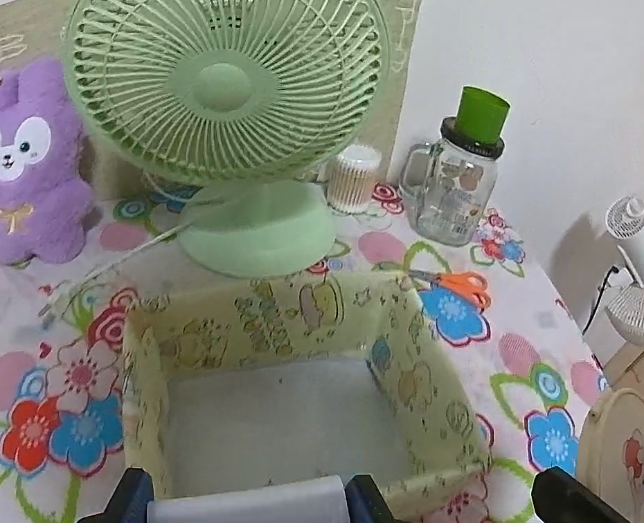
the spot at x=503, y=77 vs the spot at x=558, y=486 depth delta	42.0 centimetres
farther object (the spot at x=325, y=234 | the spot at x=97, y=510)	The spot at x=325, y=234
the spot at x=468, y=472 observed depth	20.1 centimetres
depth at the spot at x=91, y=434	27.3 centimetres
